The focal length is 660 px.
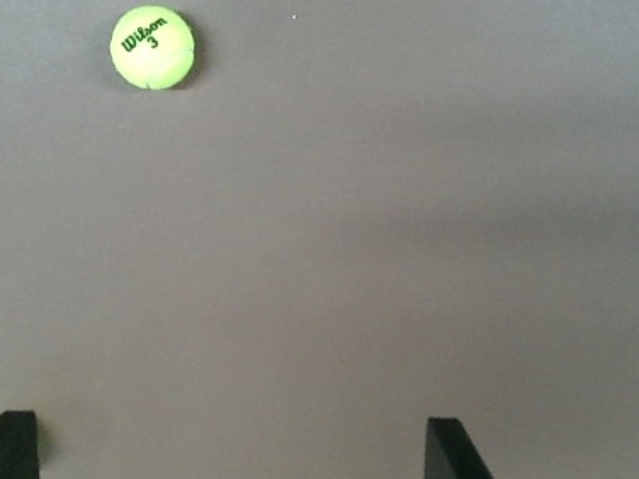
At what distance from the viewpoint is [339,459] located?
27.12 inches

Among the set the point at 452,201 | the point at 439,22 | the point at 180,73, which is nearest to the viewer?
the point at 180,73

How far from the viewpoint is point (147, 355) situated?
645mm

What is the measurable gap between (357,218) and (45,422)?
37.7 centimetres

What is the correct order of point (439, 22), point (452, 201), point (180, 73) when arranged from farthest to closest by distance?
point (452, 201) > point (439, 22) > point (180, 73)

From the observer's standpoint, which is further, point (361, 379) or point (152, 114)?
point (361, 379)

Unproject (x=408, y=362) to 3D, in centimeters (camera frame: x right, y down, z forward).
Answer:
(8.7, 12.1, 66.3)

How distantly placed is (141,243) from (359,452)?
307mm

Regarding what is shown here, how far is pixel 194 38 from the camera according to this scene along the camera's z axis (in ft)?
1.852

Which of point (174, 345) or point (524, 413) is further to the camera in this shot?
point (524, 413)

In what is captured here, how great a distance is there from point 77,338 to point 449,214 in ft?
1.241

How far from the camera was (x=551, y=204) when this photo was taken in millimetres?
628

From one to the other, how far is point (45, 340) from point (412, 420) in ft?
1.228

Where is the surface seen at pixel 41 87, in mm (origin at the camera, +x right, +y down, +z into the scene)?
(-249, -136, 568)

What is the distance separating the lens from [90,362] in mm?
644

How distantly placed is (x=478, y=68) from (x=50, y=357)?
49.1 cm

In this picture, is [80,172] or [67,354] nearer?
[80,172]

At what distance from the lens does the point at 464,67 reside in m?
0.588

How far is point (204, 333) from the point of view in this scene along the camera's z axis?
2.107 ft

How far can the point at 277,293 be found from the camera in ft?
2.083

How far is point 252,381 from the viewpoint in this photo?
65.9 cm

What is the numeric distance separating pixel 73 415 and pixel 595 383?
52.5cm

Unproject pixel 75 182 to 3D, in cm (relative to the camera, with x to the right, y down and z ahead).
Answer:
(-22.6, -5.3, 59.4)
